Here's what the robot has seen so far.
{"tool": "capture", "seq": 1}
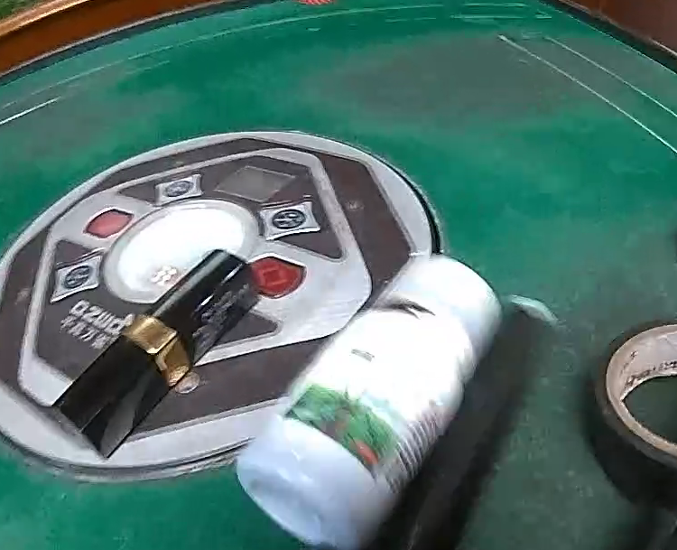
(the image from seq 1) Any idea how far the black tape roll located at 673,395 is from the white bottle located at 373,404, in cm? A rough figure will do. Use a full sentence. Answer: From the black tape roll located at 673,395 to the white bottle located at 373,404 it is 11 cm.
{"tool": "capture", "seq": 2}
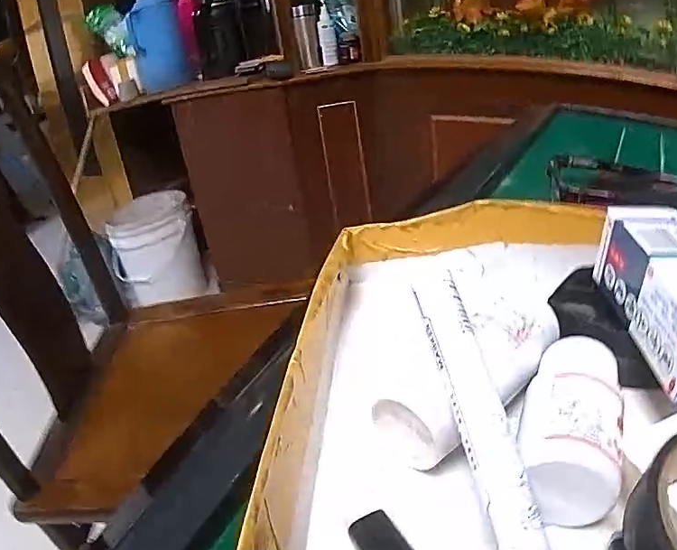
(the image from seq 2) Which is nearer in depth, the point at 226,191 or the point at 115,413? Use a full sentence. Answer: Weighing the point at 226,191 against the point at 115,413 for camera distance, the nearer is the point at 115,413.
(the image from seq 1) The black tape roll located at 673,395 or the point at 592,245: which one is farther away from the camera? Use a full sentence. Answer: Of the black tape roll located at 673,395 and the point at 592,245, the one farther from the camera is the point at 592,245.
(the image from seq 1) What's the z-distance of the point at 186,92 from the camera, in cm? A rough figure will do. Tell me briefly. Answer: The point at 186,92 sits 35 cm from the camera.
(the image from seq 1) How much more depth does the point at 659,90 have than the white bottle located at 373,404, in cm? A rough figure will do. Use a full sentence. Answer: The difference in camera distance, the point at 659,90 minus the white bottle located at 373,404, is 24 cm.
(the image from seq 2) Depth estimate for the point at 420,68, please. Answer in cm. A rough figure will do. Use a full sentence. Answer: The range from the camera to the point at 420,68 is 133 cm.
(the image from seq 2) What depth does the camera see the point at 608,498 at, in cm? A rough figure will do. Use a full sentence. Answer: Seen from the camera, the point at 608,498 lies at a depth of 13 cm.
